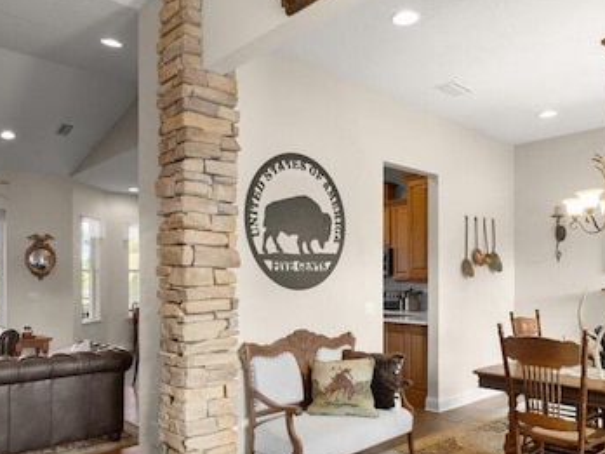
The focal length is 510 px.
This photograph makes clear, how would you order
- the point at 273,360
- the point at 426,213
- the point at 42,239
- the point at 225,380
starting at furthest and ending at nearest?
the point at 42,239 → the point at 426,213 → the point at 273,360 → the point at 225,380

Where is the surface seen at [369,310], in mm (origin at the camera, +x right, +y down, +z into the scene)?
(567, 727, 4336)

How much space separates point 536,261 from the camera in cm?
612

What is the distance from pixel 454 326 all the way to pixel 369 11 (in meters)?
3.30

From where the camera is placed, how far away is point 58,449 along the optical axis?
373cm

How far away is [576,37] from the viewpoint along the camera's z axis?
3711mm

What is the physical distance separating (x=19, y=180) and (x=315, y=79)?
5.33 meters

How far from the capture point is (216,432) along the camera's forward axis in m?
2.61

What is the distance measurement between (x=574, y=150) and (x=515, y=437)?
4.03 metres

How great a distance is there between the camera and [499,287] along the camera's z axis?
19.8 feet

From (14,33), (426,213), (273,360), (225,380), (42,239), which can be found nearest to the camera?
(225,380)

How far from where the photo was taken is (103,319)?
824 centimetres

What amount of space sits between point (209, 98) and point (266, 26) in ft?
1.73

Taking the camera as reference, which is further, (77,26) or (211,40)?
(77,26)

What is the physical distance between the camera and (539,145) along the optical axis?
20.4ft

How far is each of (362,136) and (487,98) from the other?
4.22ft

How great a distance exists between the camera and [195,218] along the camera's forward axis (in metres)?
2.65

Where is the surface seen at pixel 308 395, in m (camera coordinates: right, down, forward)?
(0.04, 1.23, 3.59)

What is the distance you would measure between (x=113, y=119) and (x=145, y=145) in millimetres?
3625

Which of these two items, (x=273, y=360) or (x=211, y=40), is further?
(x=273, y=360)

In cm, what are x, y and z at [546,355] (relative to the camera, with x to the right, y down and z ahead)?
(128, 68, 267)

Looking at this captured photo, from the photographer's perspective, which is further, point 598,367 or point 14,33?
point 14,33

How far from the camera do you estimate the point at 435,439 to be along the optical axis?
4094mm
